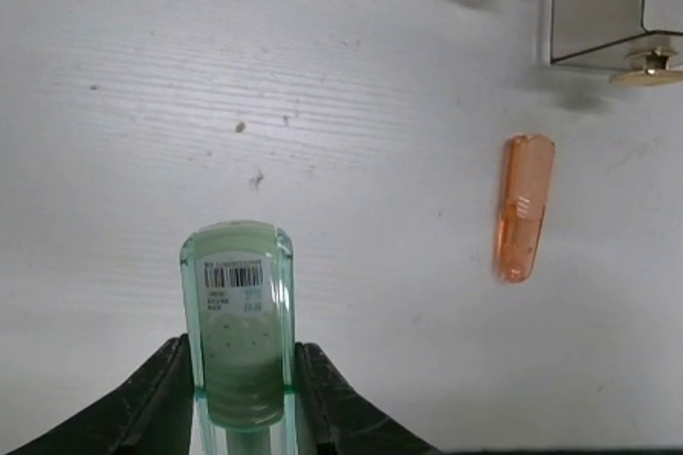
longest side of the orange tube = 9 centimetres
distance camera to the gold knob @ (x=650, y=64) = 31 centimetres
